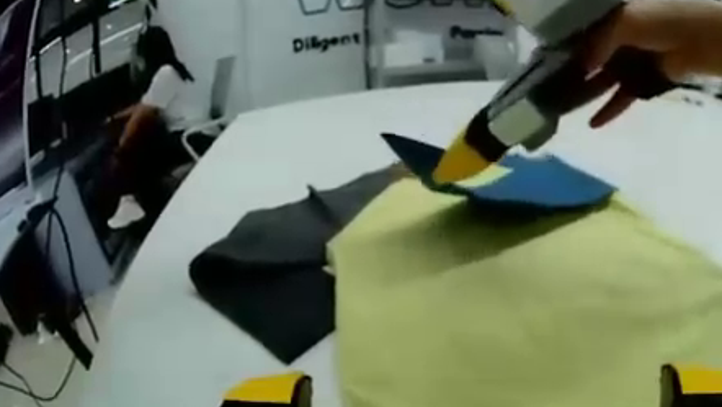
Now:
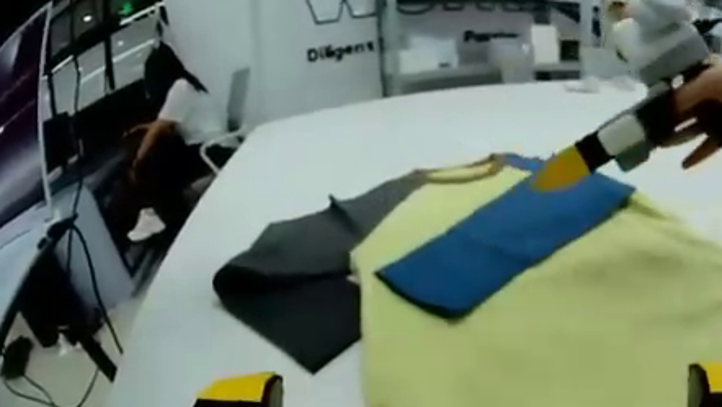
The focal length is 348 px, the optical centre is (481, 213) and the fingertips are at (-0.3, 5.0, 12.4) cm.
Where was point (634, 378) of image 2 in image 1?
[607, 377]
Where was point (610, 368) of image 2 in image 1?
[582, 366]
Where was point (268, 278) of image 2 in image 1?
[245, 267]
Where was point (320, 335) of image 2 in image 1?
[295, 326]
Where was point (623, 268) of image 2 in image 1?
[596, 266]
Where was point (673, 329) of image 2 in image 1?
[646, 330]
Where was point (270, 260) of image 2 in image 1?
[247, 249]
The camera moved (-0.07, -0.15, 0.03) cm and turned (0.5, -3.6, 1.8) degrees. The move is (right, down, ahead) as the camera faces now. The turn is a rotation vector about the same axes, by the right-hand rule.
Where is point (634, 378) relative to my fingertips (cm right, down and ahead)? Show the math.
Same point in image 1: (607, 377)
Lens distortion: too large to triangulate
Depth ≈ 19.0 cm
Right of the camera ≈ 9.9 cm
Down from the camera ≈ 10.6 cm
From the fingertips = (right, down, depth) − fingertips = (9.9, 10.6, 19.0) − (-0.3, 5.0, 12.4) = (10.2, 5.6, 6.6) cm
Between the fingers? no
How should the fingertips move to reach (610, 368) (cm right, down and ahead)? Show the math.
Same point in image 1: (582, 366)
Lens distortion: too large to triangulate
Depth ≈ 20.0 cm
Right of the camera ≈ 8.4 cm
Down from the camera ≈ 10.1 cm
From the fingertips = (right, down, depth) − fingertips = (8.4, 10.1, 20.0) − (-0.3, 5.0, 12.4) = (8.7, 5.1, 7.6) cm
Between the fingers? no
